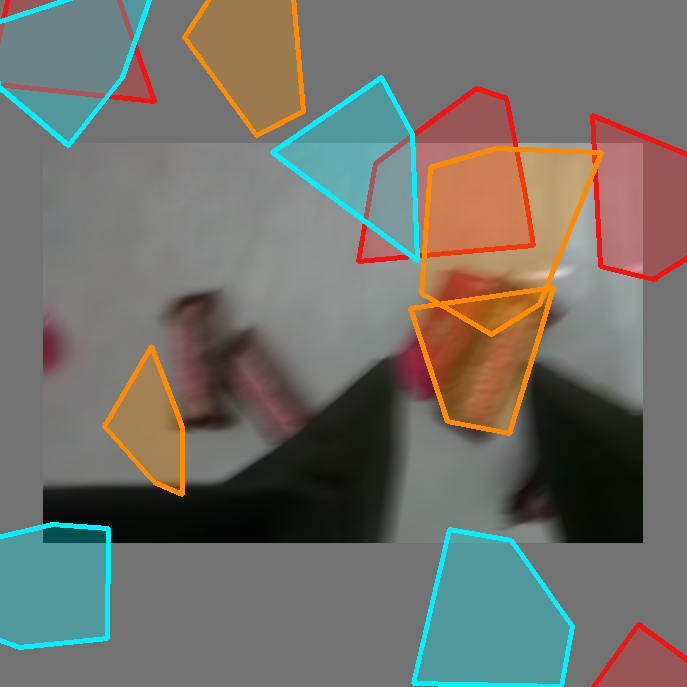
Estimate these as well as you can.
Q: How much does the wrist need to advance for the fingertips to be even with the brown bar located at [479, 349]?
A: about 169mm
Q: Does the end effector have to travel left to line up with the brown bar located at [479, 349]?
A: no
